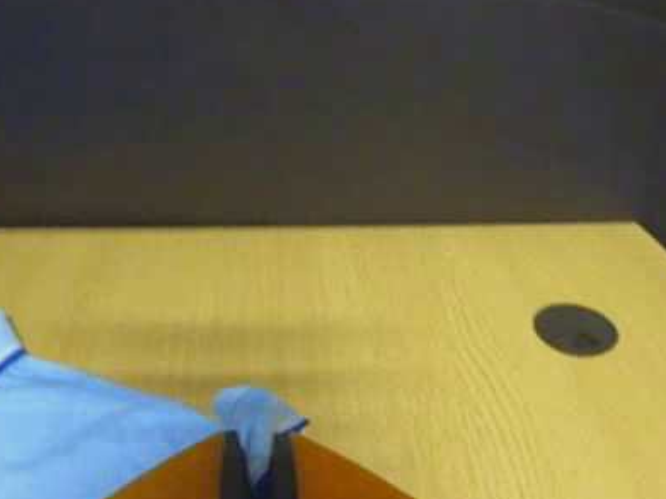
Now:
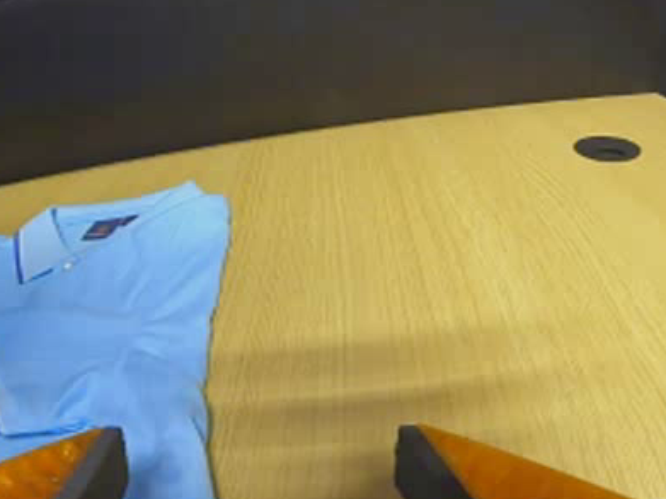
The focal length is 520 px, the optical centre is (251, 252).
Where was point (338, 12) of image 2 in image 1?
[252, 73]
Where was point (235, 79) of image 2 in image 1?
[86, 146]
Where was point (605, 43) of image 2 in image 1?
[607, 160]
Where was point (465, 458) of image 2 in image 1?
moved
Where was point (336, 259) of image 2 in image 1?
out of view
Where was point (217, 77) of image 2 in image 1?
[60, 141]
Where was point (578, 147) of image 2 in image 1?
[538, 320]
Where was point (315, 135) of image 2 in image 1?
[184, 239]
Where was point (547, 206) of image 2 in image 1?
[496, 450]
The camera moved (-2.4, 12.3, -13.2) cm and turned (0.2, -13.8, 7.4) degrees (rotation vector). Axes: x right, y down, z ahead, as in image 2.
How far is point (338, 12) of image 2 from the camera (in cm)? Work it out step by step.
Match in image 1: (252, 73)
Lens distortion: too large to triangulate
Estimated depth ≈ 41.4 cm
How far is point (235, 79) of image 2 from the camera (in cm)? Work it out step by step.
Match in image 1: (86, 146)
Lens distortion: too large to triangulate
Estimated depth ≈ 48.5 cm
